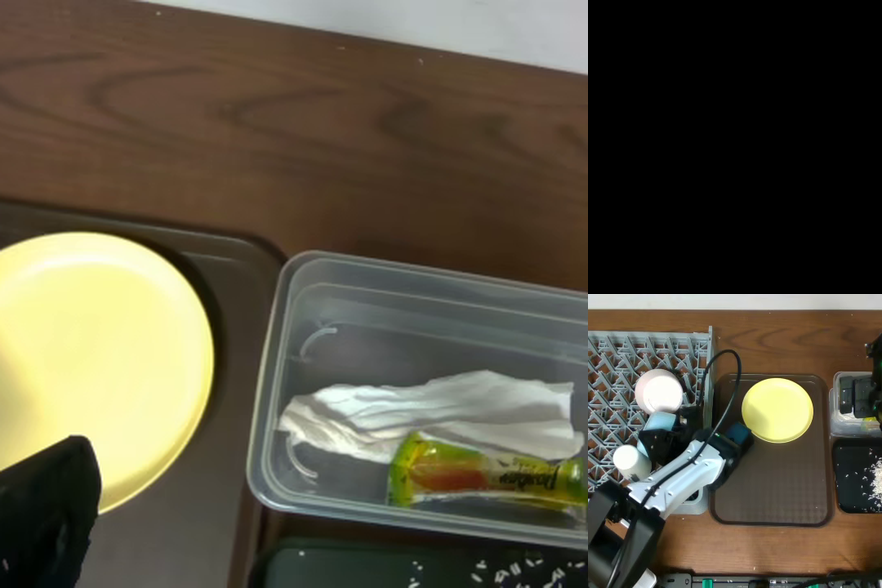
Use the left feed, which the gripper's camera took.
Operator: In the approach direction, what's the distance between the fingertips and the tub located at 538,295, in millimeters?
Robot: 198 millimeters or so.
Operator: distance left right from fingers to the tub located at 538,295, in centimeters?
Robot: 10.2 centimeters to the right, roughly.
